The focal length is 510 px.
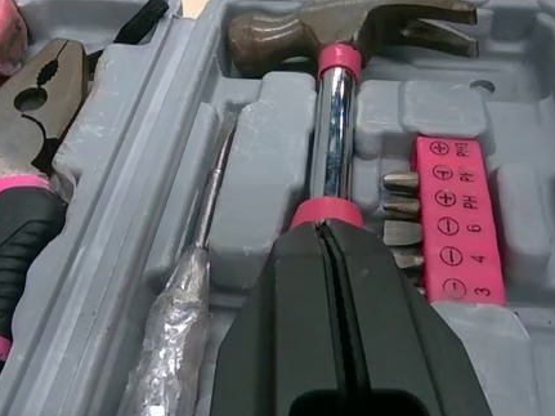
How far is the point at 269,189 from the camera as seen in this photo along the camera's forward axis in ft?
0.416

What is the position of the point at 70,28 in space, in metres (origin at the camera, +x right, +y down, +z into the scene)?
(-0.077, -0.066, 0.183)

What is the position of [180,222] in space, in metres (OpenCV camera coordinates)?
(-0.023, 0.003, 0.120)

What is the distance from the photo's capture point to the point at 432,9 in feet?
0.487

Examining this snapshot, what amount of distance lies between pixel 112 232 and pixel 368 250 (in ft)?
0.212

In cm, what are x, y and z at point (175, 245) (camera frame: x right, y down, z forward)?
(-2.4, 0.9, 11.7)

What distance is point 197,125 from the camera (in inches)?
5.50

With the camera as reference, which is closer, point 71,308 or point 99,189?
point 71,308

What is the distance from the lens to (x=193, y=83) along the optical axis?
0.146 metres

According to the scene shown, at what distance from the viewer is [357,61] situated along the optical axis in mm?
149

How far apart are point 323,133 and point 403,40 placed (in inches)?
2.00

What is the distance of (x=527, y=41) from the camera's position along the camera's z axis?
15.7 centimetres

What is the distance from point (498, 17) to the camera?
0.154 m

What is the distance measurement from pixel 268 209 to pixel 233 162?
1.7 centimetres

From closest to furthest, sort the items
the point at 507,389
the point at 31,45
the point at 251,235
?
1. the point at 507,389
2. the point at 251,235
3. the point at 31,45

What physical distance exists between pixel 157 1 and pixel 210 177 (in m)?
0.073

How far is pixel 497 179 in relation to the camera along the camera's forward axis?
0.404 feet

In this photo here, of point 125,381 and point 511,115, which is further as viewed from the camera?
point 511,115

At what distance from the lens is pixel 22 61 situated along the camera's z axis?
0.176m

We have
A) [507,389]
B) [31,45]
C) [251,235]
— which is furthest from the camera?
[31,45]

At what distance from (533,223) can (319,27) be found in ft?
0.278

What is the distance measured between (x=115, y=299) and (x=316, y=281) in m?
0.053

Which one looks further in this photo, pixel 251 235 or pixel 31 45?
pixel 31 45
